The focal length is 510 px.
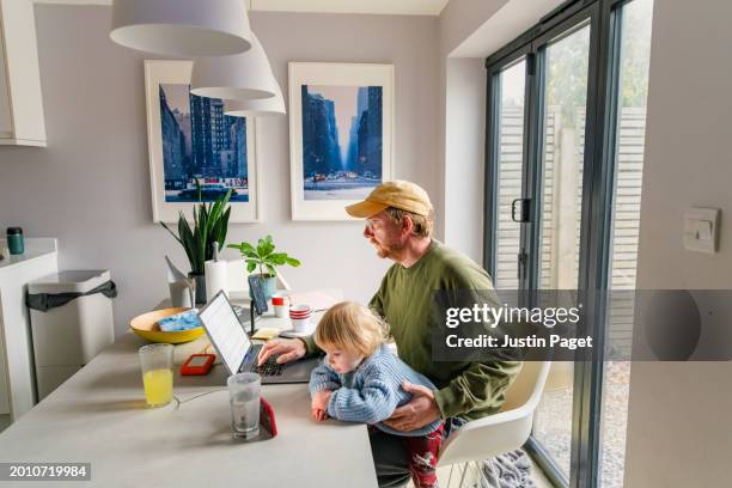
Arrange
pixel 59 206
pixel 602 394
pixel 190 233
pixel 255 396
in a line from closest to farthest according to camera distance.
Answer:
pixel 255 396 < pixel 602 394 < pixel 190 233 < pixel 59 206

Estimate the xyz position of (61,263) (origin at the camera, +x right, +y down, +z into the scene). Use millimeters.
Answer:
(-2006, 130, 3336)

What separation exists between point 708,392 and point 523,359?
0.62 meters

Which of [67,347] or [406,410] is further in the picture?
[67,347]

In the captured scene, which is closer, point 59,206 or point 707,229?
point 707,229

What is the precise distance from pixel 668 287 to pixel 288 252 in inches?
102

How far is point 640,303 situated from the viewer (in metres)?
1.33

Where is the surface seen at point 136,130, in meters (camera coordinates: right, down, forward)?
(-1.49, -0.74, 3.29)

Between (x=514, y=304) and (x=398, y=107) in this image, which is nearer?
(x=514, y=304)

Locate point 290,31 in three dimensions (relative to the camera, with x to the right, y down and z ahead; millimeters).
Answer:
(-493, -1378, 3285)

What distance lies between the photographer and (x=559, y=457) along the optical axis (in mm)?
2301

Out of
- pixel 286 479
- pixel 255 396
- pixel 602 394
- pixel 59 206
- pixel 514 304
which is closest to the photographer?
pixel 286 479

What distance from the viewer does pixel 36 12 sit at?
3.13m

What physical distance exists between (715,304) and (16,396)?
135 inches

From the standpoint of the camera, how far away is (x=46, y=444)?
3.73ft

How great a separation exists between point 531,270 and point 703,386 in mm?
1422

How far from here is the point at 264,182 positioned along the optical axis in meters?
3.38

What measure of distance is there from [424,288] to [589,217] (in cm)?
74

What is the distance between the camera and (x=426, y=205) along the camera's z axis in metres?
1.67

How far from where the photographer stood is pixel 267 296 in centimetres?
227

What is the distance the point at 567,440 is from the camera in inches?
86.6

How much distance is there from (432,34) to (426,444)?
276 cm

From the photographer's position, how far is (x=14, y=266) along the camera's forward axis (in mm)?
2893
